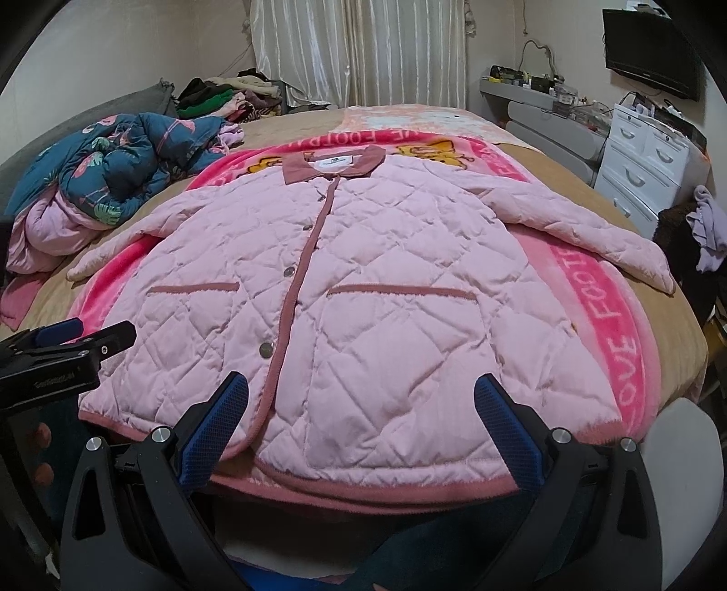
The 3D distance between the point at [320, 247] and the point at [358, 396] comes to 20 centimeters.
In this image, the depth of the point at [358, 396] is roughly 19 centimeters.
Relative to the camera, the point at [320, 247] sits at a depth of 33 centimeters.
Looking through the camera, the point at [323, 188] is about 47 centimeters away.
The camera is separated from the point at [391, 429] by 18 centimeters.
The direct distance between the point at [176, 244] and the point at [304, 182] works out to 27 centimeters.
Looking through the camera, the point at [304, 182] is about 51 centimeters away.
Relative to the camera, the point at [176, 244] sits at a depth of 37 centimeters.
